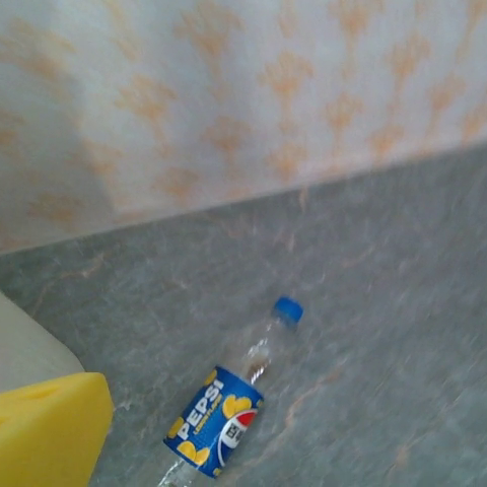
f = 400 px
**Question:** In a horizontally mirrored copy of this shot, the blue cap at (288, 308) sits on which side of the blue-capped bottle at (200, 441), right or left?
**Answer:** left

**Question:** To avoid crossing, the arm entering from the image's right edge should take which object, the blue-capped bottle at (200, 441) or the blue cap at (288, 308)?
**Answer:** the blue cap

